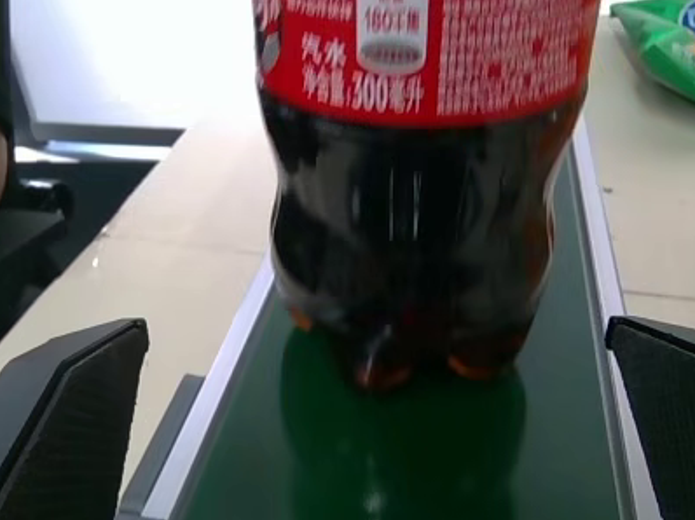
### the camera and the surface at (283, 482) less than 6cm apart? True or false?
False

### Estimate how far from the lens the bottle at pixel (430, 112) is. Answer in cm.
11.6cm

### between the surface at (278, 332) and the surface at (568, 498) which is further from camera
The surface at (278, 332)

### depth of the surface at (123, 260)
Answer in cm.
31.4cm

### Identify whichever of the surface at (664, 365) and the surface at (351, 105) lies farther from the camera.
The surface at (351, 105)

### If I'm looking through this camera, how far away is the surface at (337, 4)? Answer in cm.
11.1cm

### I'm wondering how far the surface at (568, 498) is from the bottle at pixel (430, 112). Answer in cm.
7.5cm

